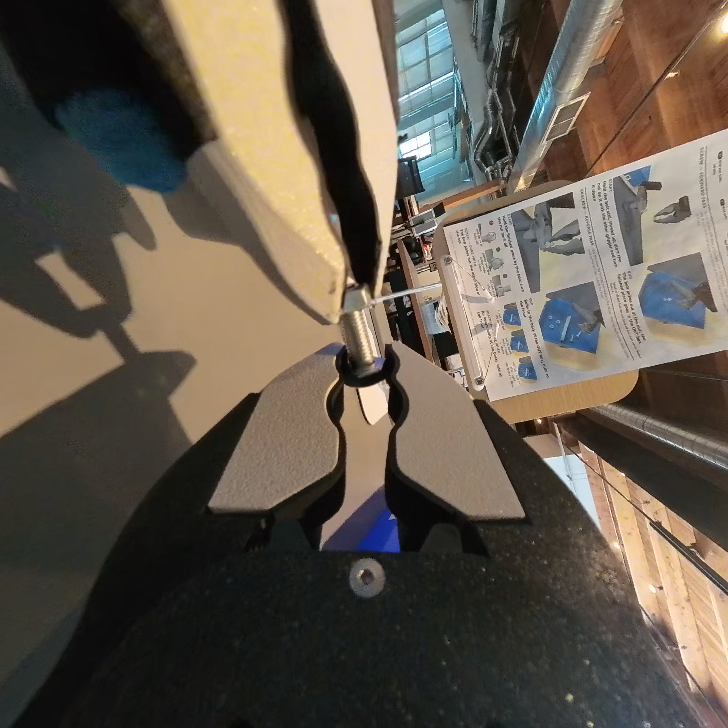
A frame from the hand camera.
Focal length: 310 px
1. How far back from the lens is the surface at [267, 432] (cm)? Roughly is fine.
8
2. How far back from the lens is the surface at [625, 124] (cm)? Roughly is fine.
295
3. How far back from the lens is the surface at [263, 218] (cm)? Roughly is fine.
7
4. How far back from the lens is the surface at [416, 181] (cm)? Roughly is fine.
361
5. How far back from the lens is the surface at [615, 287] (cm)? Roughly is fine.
44
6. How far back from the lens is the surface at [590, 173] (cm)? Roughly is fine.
399
